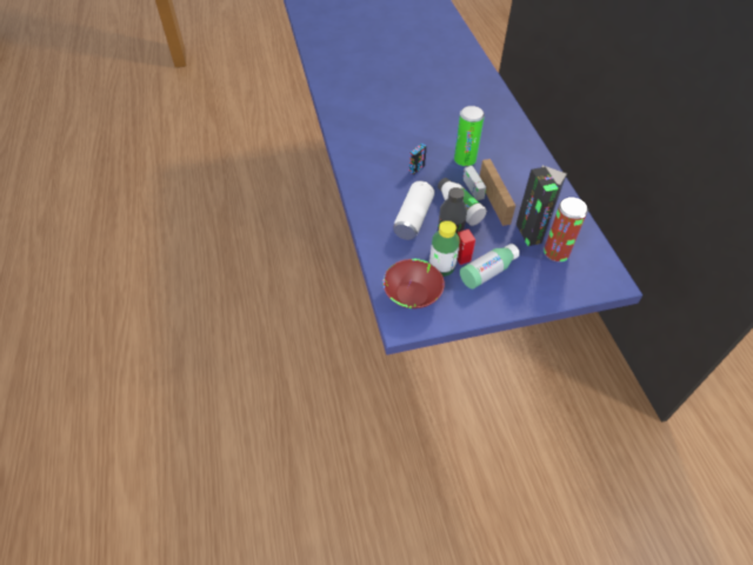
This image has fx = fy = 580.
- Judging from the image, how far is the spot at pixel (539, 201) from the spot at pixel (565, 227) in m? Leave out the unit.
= 0.070
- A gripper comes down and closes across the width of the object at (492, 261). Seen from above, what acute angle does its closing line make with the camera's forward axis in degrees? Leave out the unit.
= 36
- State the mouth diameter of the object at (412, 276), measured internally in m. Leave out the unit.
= 0.112
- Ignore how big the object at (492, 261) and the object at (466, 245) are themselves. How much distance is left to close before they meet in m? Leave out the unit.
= 0.018
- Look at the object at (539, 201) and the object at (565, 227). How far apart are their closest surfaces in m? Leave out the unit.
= 0.010
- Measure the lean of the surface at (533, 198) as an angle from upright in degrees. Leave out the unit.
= 0
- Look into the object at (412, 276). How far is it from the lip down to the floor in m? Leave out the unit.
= 0.035
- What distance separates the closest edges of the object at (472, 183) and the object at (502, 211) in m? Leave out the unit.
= 0.010
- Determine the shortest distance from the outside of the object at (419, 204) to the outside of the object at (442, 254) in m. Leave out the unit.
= 0.055
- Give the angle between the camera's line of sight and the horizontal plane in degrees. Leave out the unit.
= 52
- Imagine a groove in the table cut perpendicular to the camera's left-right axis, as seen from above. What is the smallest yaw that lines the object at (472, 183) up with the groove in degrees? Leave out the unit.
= 19
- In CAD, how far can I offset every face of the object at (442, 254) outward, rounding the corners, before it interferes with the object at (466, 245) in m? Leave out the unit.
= 0.009
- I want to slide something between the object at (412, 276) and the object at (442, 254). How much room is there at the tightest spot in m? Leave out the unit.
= 0.011
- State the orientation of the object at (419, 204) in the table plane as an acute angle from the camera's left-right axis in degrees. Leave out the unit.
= 71
